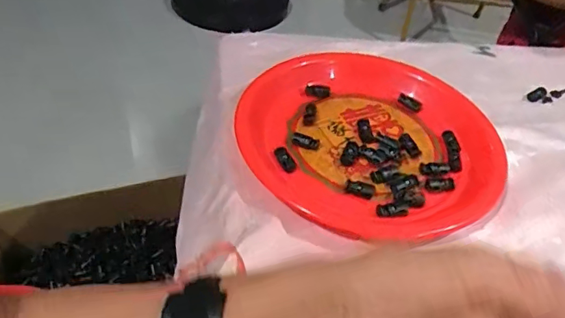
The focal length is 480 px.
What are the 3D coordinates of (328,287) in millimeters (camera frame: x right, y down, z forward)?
(24, 68, 254)

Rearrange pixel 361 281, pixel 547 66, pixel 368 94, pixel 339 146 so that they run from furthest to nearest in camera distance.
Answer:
pixel 547 66 > pixel 368 94 > pixel 339 146 > pixel 361 281

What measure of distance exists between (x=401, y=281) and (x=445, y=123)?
0.310 m

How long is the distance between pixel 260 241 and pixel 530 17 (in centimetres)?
66.8

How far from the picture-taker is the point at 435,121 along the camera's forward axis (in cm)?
52.7

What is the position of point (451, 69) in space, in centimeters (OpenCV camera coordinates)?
(21.5, -11.4, 62.0)

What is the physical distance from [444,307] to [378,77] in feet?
1.120

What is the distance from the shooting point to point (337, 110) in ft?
1.731

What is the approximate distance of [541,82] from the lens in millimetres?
600

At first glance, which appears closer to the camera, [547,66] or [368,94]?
[368,94]

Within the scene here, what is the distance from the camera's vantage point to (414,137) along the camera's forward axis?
0.497 m

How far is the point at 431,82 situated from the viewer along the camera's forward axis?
1.748 feet

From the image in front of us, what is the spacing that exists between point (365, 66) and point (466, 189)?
18.2cm

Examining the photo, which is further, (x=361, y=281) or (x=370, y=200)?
(x=370, y=200)

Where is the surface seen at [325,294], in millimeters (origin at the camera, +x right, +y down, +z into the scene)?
(22, 72, 255)

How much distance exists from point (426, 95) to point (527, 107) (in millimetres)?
137

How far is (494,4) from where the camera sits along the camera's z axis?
1.694m

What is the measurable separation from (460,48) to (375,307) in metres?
0.497

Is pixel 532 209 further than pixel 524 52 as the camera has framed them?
No

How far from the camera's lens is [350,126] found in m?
0.502

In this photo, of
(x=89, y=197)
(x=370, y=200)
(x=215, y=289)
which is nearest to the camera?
(x=215, y=289)

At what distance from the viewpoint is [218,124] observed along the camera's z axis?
20.15 inches

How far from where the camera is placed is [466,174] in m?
0.465
